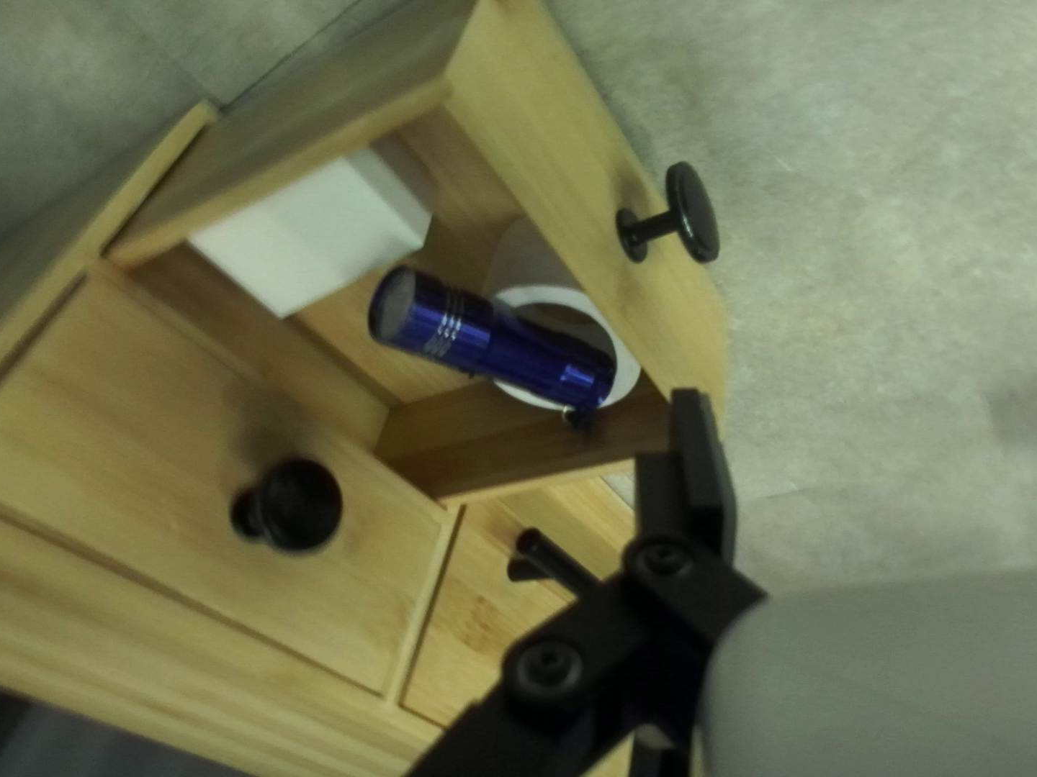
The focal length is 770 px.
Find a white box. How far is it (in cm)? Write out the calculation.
Location: (311, 229)
Edge pixels: (230, 277), (428, 178)
Span in pixels = √((428 - 230)² + (277 - 178)²) = 221 px
Real span ≈ 7.1 cm
Depth = focal length · real span / span in pixels = 770 · 7.1 / 221 = 24.7 cm
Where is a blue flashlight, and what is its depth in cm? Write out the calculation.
Location: (498, 343)
Edge pixels: (373, 297), (613, 382)
Span in pixels = √((613 - 373)² + (382 - 297)²) = 255 px
Real span ≈ 8.6 cm
Depth = focal length · real span / span in pixels = 770 · 8.6 / 255 = 26.0 cm
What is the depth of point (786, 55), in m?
0.23
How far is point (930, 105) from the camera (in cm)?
23.4
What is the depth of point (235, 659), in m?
0.24
